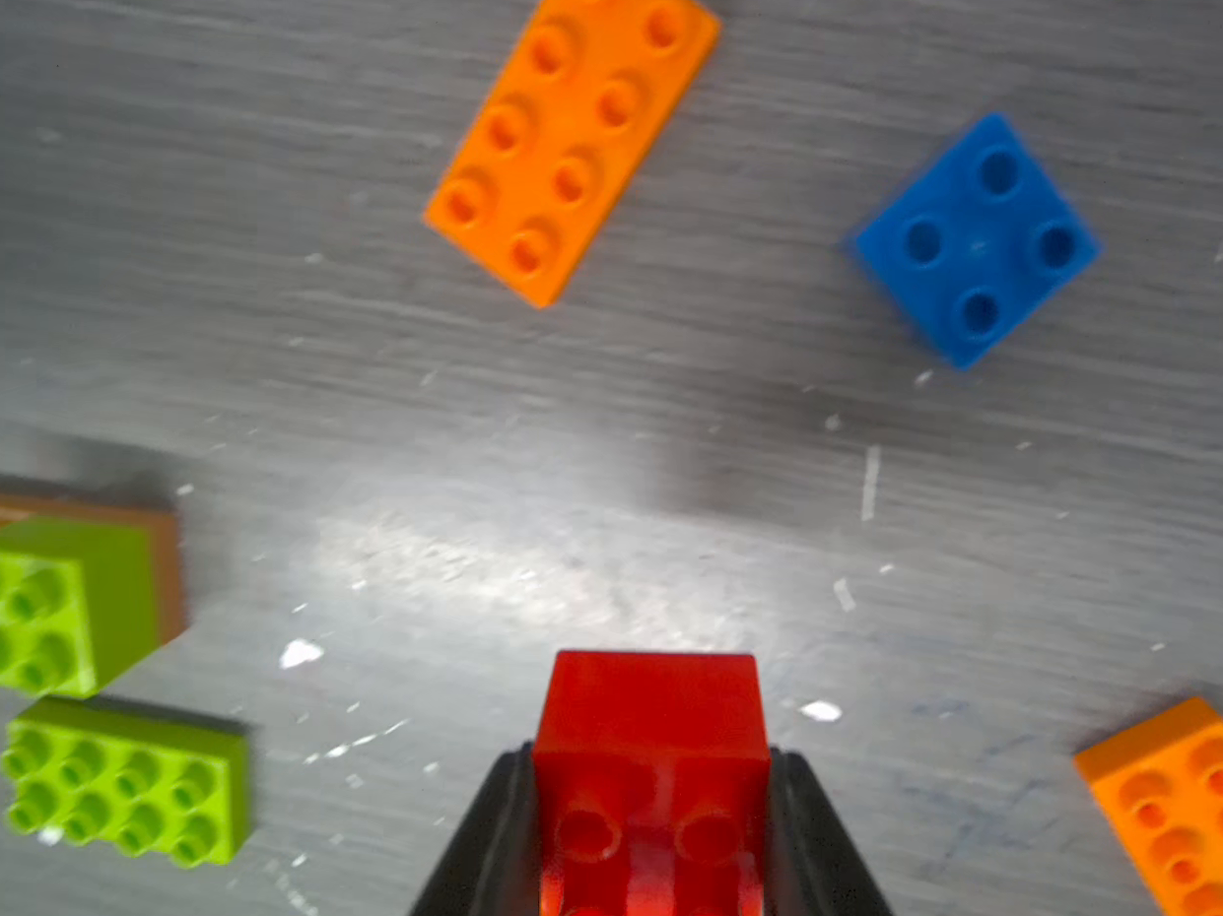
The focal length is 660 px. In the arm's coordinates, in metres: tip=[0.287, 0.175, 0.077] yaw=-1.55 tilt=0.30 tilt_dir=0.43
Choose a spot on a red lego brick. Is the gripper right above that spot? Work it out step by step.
Red lego brick: at (649, 711)
Where the gripper would land: (678, 783)
Error right in the picture ≈ -0.005 m
Error up in the picture ≈ 0.010 m
Picture right, in the arm's axes = (cos(yaw), sin(yaw)) = (cos(-1.55), sin(-1.55)) = (0.021, -1.000)
Picture up, in the arm's axes = (-sin(yaw), cos(yaw)) = (1.000, 0.021)
Move = error right × picture right + error up × picture up = -0.005 × (0.021, -1.000) + 0.010 × (1.000, 0.021) = (0.010, 0.005) m
Goal = tip + move = (0.287, 0.175) + (0.010, 0.005) = (0.297, 0.180) m
Length of the move = √(0.010² + 0.005²) = 0.011 m
Lined up (within 0.02 m)? 0.011 < 0.02, so yes
